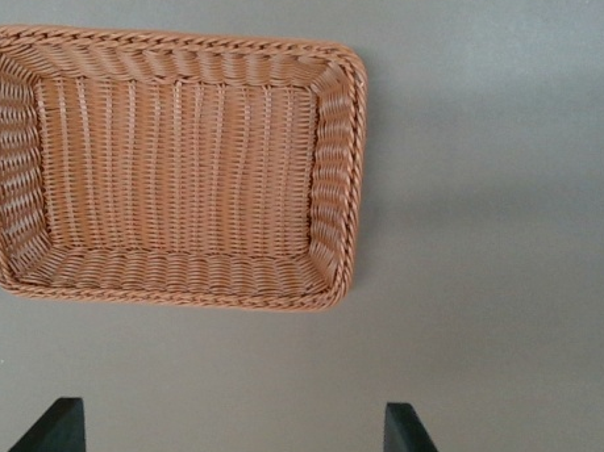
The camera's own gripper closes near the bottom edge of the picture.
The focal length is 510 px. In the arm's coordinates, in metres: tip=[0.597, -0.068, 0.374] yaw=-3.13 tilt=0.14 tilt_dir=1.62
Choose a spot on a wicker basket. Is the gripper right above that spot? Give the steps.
Wicker basket: at (163, 38)
Where the gripper would land: (254, 217)
Offset right in the picture ~ -0.071 m
Offset up in the picture ~ 0.168 m
Picture right, in the arm's axes = (cos(yaw), sin(yaw)) = (cos(-3.13), sin(-3.13)) = (-1.000, -0.012)
Picture up, in the arm's axes = (-sin(yaw), cos(yaw)) = (0.012, -1.000)
Move = offset right * picture right + offset up * picture up = -0.071 * (-1.000, -0.012) + 0.168 * (0.012, -1.000) = (0.073, -0.167) m
Goal = tip + move = (0.597, -0.068) + (0.073, -0.167) = (0.670, -0.235) m
Length of the move = sqrt(0.073**2 + (-0.167)**2) = 0.182 m
Lined up (within 0.02 m)? 0.182 >= 0.02, so no
